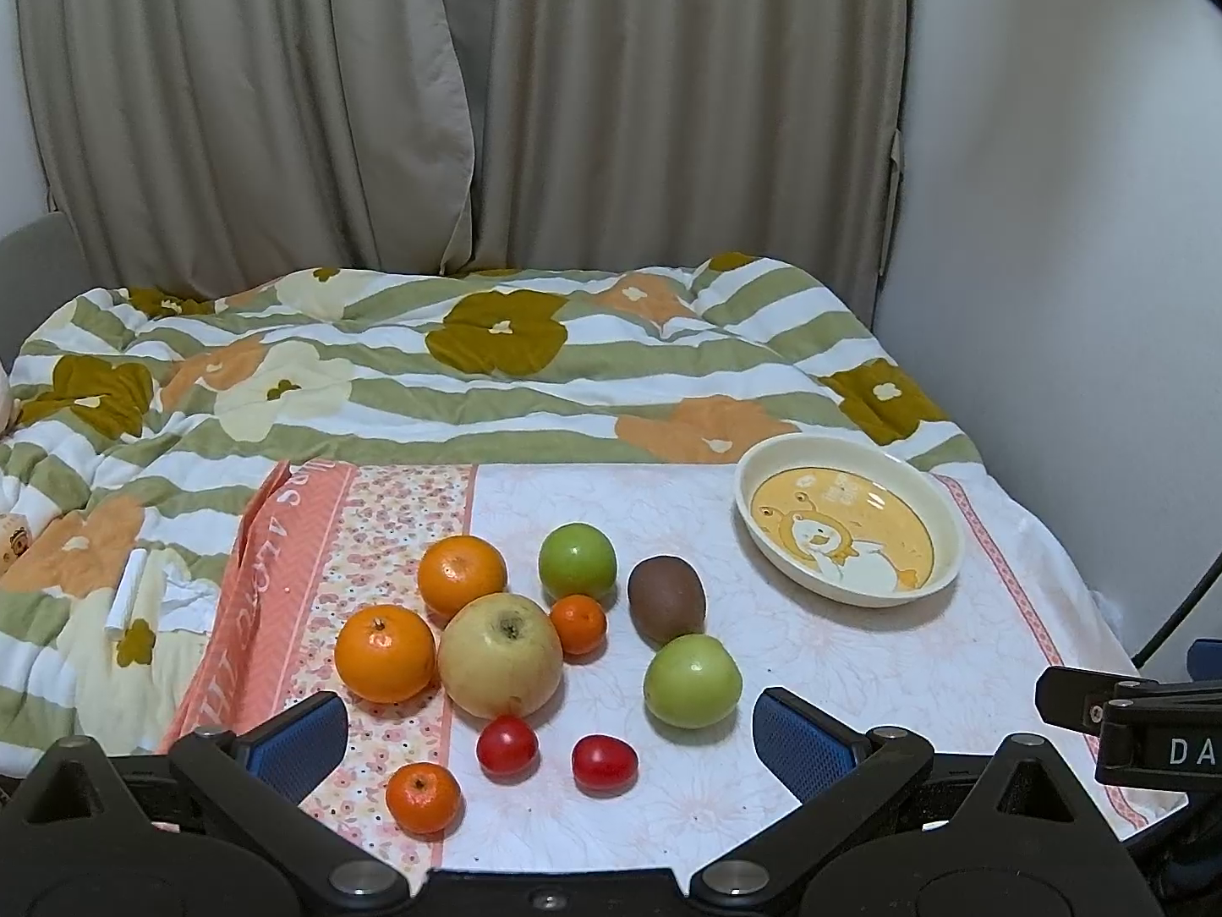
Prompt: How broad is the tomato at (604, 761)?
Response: 35 mm

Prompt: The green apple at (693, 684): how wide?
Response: 54 mm

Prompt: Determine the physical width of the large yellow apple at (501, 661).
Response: 69 mm

